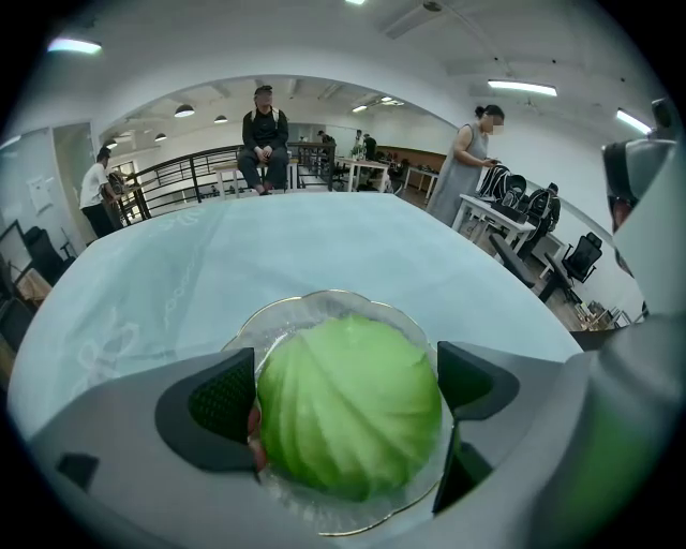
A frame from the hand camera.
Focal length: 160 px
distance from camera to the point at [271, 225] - 29 cm
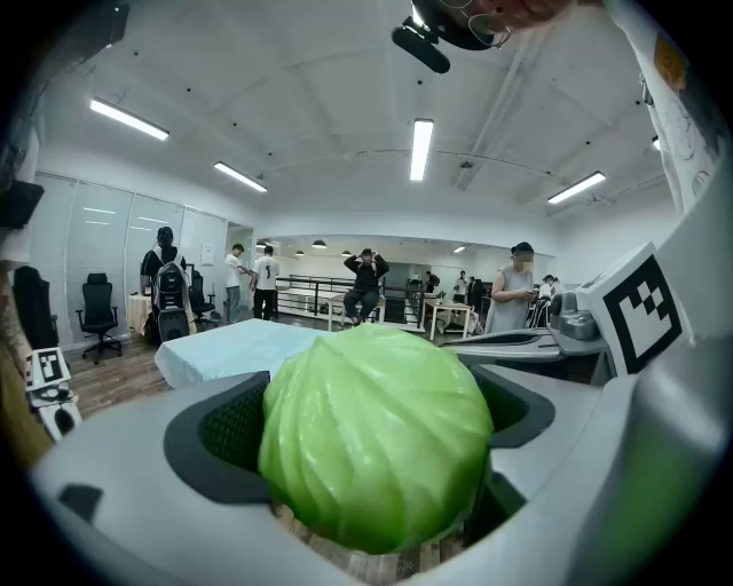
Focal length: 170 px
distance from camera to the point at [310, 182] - 363 cm
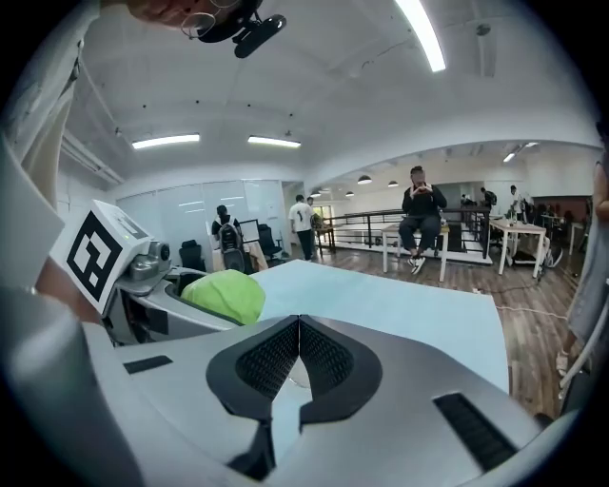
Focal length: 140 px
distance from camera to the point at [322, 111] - 256 cm
